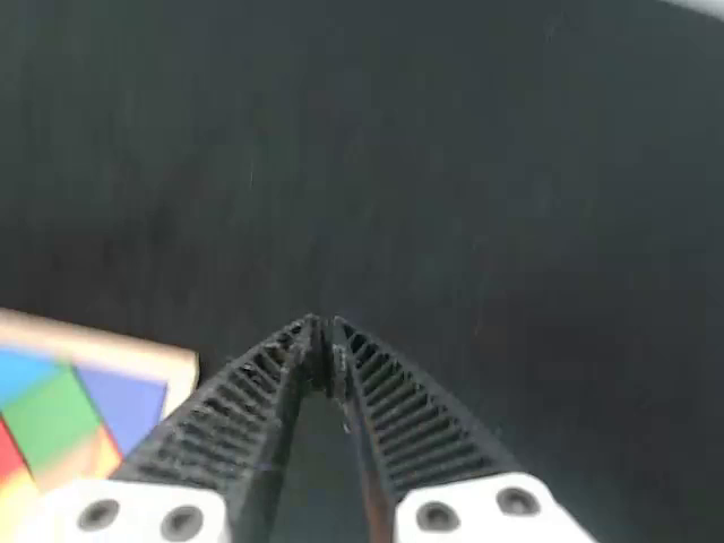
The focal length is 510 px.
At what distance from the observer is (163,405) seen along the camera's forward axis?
0.797 ft

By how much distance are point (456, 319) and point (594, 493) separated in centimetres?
11.1

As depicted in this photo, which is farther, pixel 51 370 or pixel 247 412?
pixel 51 370

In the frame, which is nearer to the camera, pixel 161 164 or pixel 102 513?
pixel 102 513

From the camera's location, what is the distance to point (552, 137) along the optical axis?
0.301 m

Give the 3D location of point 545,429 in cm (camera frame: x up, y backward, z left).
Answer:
(-8.6, -26.7, -9.8)

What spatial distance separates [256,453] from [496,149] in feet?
0.818

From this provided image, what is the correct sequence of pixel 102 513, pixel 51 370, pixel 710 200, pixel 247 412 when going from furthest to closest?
pixel 710 200 > pixel 51 370 > pixel 247 412 > pixel 102 513

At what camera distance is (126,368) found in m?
0.246

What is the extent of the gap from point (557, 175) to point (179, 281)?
21.7 centimetres

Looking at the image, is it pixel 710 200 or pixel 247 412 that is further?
pixel 710 200

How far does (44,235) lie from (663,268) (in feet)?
1.088

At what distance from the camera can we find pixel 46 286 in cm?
25.3

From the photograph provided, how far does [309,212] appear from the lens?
0.913ft

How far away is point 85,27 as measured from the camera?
0.285 metres

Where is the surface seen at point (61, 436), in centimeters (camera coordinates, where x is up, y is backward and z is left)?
(-8.0, -23.8, 13.5)

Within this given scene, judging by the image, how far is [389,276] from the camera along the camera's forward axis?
27.6 cm

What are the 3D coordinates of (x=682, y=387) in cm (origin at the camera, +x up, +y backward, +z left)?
(-6.7, -27.9, -17.7)

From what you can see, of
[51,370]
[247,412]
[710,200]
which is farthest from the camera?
[710,200]

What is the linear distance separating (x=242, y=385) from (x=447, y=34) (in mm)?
267

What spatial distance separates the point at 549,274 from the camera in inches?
11.24

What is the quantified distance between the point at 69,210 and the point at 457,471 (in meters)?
0.247

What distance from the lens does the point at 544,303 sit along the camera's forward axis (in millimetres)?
282
